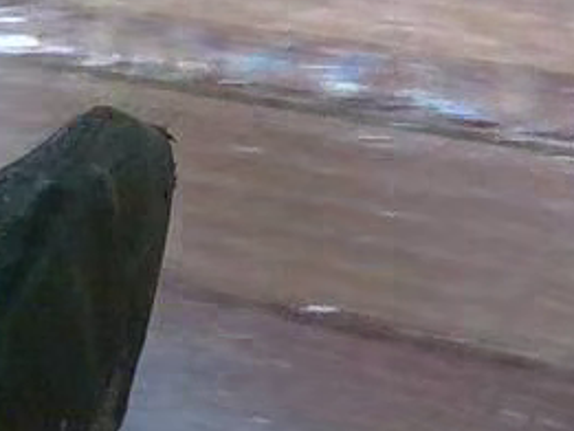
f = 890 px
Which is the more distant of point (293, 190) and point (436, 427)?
point (436, 427)
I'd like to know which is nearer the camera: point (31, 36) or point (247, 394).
point (31, 36)
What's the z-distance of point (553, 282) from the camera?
approximately 19.7 centimetres
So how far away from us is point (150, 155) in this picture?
approximately 9.4 centimetres
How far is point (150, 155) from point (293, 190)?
approximately 11.6 centimetres
